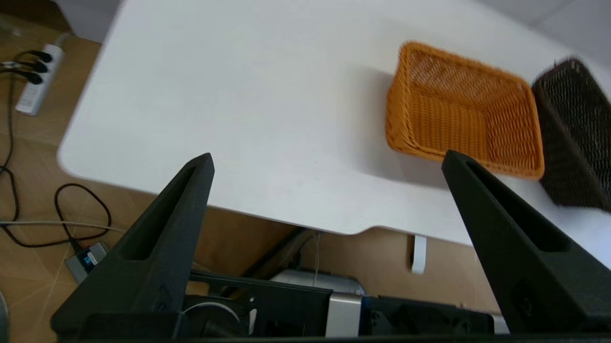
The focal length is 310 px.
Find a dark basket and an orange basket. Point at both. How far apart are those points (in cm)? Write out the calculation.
Dark basket: at (574, 107), depth ≈ 60.7 cm
Orange basket: at (461, 108), depth ≈ 57.9 cm
Gap across the image ≈ 24.0 cm
Depth gap = 60.7 - 57.9 = 2.8 cm
Total distance = sqrt(gap across the image^2 + depth gap^2) = sqrt(24.0^2 + 2.8^2) = 24.2 cm
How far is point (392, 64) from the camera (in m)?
0.572
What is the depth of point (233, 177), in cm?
42.6
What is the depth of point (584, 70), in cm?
58.0
